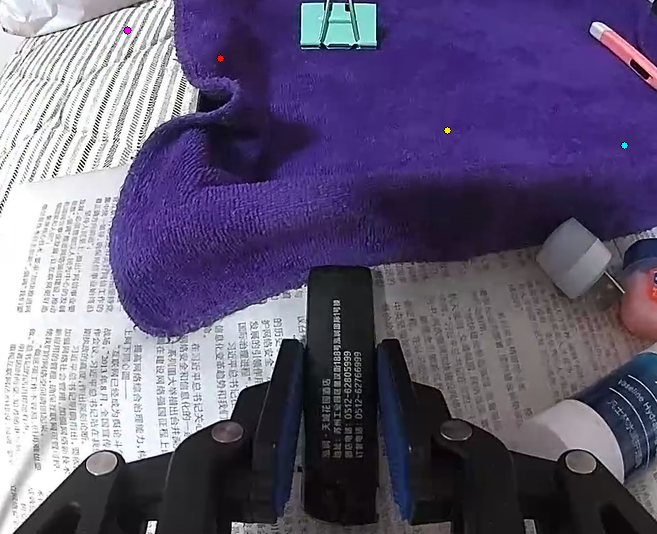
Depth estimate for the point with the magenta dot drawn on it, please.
The range from the camera to the point with the magenta dot drawn on it is 9.4 inches.
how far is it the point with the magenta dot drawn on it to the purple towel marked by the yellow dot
Taking depth into account, the point with the magenta dot drawn on it and the purple towel marked by the yellow dot are 9.3 inches apart.
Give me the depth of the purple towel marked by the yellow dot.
As far as I can tell, the purple towel marked by the yellow dot is 6.8 inches from the camera.
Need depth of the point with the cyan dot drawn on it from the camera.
The distance between the lens and the point with the cyan dot drawn on it is 6.8 inches.
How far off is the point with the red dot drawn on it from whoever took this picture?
The image puts the point with the red dot drawn on it at a depth of 6.0 inches.
